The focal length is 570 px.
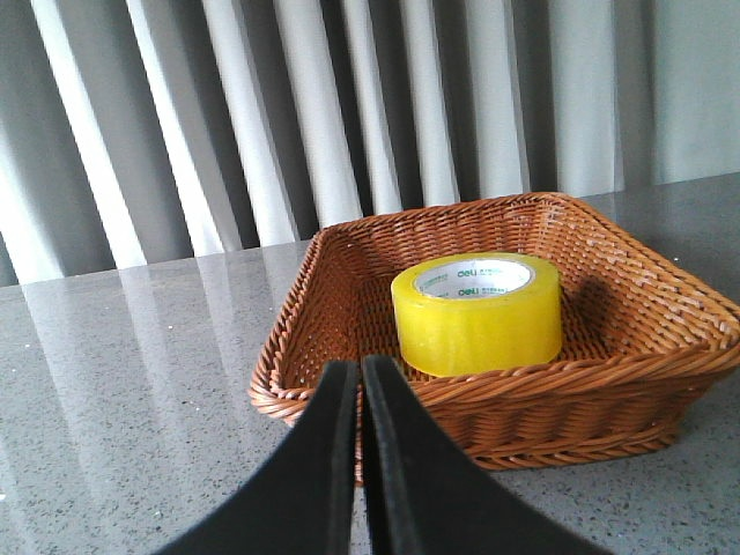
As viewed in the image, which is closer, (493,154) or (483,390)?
(483,390)

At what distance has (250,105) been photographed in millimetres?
725

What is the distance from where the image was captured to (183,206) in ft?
2.536

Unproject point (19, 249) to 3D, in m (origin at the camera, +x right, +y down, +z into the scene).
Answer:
(-0.481, -0.004, 0.783)

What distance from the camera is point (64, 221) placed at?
2.573ft

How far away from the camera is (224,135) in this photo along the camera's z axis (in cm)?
76.8

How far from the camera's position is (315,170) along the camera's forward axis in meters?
0.769

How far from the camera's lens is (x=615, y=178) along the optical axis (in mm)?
757

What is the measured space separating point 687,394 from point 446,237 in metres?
0.308

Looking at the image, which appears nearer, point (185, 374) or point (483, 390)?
point (483, 390)

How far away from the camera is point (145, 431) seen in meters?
0.383

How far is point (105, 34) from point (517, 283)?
0.605 m

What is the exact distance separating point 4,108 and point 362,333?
22.90 inches

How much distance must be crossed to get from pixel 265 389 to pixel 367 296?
0.820 feet

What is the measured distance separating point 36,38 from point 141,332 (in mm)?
432

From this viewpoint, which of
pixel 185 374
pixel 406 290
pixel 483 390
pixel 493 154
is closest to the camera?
pixel 483 390

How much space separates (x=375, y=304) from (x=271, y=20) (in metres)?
0.434

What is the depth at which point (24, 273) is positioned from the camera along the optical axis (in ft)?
2.616

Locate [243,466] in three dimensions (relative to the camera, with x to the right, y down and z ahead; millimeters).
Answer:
(-74, 125, 331)

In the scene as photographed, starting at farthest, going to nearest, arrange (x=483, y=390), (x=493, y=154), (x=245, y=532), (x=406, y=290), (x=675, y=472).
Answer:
(x=493, y=154) > (x=406, y=290) > (x=675, y=472) > (x=483, y=390) > (x=245, y=532)

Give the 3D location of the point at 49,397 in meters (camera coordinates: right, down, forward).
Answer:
(-0.256, 0.116, 0.455)

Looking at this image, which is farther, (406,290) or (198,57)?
(198,57)

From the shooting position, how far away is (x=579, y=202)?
498 millimetres
